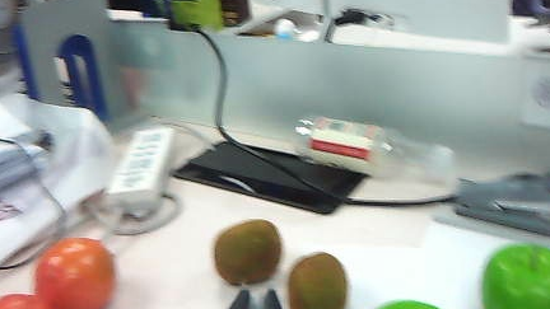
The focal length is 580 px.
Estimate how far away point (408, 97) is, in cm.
74.1
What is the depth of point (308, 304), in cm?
50.2
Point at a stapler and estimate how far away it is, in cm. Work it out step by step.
Position in the image: (527, 202)
Edges: (520, 228), (531, 175)
Size in the image = sqrt((531 - 520)^2 + (228 - 175)^2) = 54 px
Actual size ≈ 5.8 cm
Distance from the camera = focal length * actual size / size in the image = 580 * 5.8 / 54 = 62.3 cm
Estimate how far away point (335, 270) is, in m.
0.524
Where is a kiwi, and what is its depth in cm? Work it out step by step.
Position in the image: (318, 284)
Edges: (288, 293), (346, 293)
Size in the image = 346 - 288 = 58 px
Actual size ≈ 5.2 cm
Distance from the camera = focal length * actual size / size in the image = 580 * 5.2 / 58 = 52.0 cm
